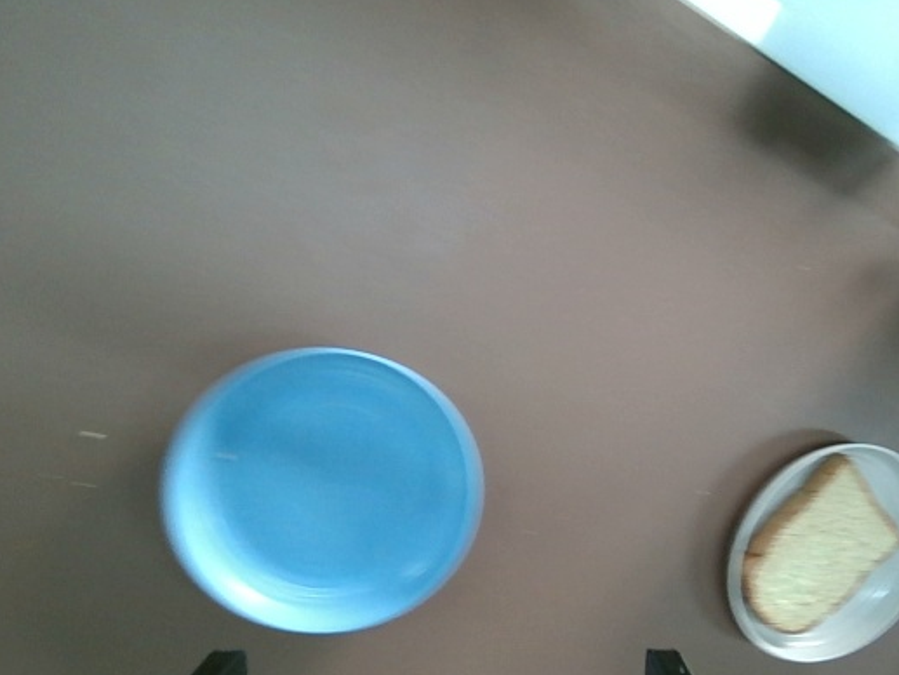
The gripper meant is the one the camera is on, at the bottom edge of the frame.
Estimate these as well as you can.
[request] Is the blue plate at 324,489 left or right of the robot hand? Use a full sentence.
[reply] Horizontally, the blue plate at 324,489 is offset from the gripper to the left.
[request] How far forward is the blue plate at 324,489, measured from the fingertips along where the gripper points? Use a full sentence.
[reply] The approach-axis offset between the TCP and the blue plate at 324,489 is 0.300 m.
